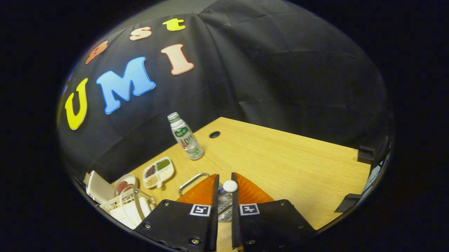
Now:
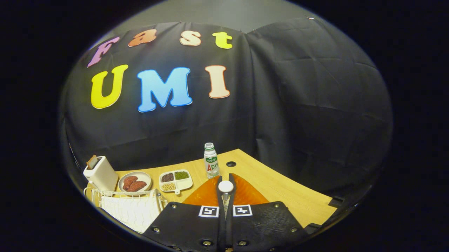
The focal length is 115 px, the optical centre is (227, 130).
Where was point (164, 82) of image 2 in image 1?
[121, 76]
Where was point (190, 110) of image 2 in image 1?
[156, 93]
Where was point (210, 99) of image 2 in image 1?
[174, 76]
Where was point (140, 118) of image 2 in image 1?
[110, 120]
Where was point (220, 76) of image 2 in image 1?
[178, 53]
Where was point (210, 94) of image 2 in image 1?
[173, 72]
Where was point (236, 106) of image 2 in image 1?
[205, 75]
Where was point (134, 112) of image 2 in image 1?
[104, 117]
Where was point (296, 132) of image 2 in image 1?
[280, 86]
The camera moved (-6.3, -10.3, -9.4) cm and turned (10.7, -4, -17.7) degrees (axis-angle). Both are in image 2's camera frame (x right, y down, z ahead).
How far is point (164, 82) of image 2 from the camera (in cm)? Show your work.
Same point in image 1: (121, 76)
Lens distortion: too large to triangulate
Depth by eye ≈ 58.6 cm
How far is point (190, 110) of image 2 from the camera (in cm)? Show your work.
Same point in image 1: (156, 93)
Lens distortion: too large to triangulate
Depth by eye ≈ 73.0 cm
